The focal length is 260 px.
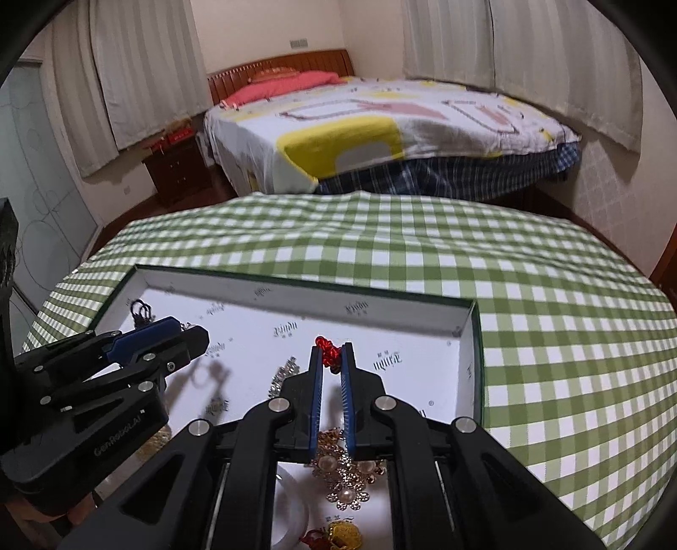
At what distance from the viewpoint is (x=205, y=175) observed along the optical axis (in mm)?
1763

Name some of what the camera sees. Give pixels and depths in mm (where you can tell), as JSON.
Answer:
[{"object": "gold-pearl brooch", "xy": [347, 470], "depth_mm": 110}, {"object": "red knotted cord", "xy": [328, 349]}]

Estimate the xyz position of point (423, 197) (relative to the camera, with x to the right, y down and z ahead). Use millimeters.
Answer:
(132, -130, 332)

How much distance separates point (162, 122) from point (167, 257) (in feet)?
7.094

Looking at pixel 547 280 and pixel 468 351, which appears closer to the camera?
pixel 468 351

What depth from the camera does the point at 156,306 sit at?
9.02 inches

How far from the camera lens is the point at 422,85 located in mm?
1084

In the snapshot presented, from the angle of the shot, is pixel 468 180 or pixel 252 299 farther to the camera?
pixel 468 180

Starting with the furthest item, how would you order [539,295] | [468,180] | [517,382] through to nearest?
[468,180] → [539,295] → [517,382]

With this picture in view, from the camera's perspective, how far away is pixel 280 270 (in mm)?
227

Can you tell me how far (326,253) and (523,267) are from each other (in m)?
0.183

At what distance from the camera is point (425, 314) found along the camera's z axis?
0.521 ft

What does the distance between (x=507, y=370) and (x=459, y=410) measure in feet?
0.165

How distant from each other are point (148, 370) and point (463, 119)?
74.4 cm

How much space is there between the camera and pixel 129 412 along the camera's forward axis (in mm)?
61

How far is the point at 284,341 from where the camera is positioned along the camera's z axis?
0.183 meters

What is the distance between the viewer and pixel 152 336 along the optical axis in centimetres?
13.5

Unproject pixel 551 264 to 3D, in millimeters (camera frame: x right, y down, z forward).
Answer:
(231, -27, 195)
